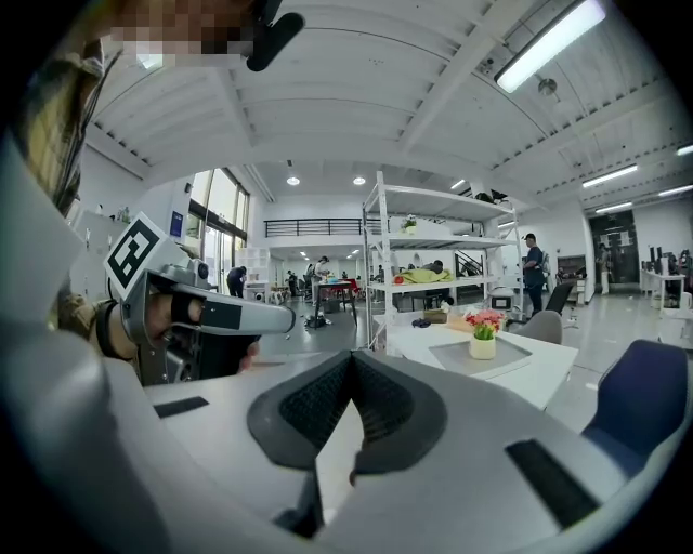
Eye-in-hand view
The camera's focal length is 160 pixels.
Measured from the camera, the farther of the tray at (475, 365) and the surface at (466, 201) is the surface at (466, 201).
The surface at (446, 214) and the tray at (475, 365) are two hundred four centimetres apart.
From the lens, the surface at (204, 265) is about fourteen centimetres away.
